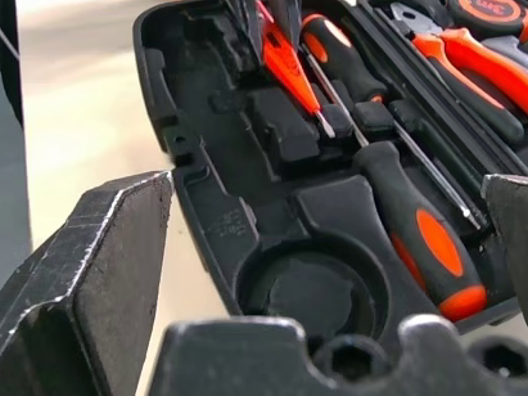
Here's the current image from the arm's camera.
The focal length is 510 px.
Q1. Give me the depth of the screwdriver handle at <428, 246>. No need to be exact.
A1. Around 0.20 m.

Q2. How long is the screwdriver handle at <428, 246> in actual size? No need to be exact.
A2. Around 0.09 m.

